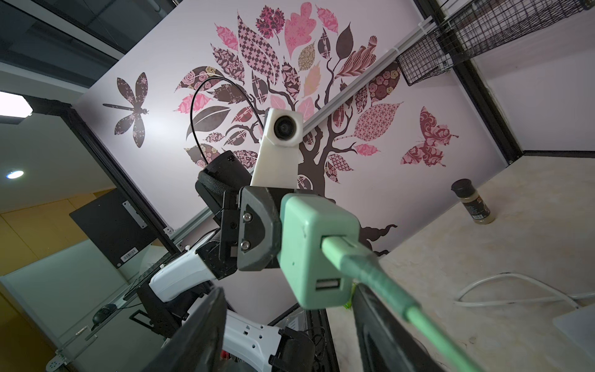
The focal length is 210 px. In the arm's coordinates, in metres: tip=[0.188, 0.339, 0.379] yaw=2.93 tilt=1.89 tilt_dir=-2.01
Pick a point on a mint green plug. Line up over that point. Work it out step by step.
Mint green plug: at (312, 219)
Going straight down, the gripper lands at: (291, 297)
Error right in the image ≈ 0.028 m
Error up in the image ≈ -0.005 m, ignoring height (the point only appears above the landing spot because of the viewpoint)
Image right, in the arm's axes = (cos(yaw), sin(yaw)) = (cos(2.93), sin(2.93)) = (-0.978, 0.210)
Image up, in the arm's axes = (-sin(yaw), cos(yaw)) = (-0.210, -0.978)
Move = error right × image right + error up × image up = 0.028 × (-0.978, 0.210) + (-0.005) × (-0.210, -0.978) = (-0.026, 0.011) m
Goal = tip + move = (0.188, 0.339) + (-0.026, 0.011) = (0.162, 0.350) m
Length of the move = √((-0.026)² + 0.011²) = 0.028 m
Already lined up (within 0.02 m)? 0.028 ≥ 0.02, so no
